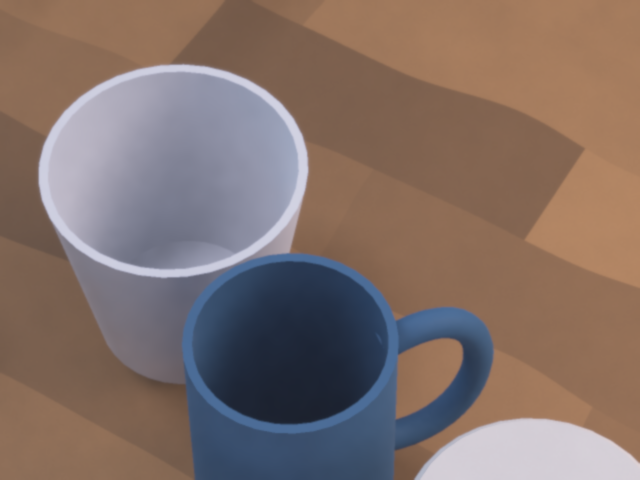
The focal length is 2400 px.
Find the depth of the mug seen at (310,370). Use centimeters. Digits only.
79.0

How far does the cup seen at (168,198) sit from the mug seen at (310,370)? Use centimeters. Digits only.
9.7

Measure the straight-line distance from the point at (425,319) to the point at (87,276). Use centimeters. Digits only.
11.6

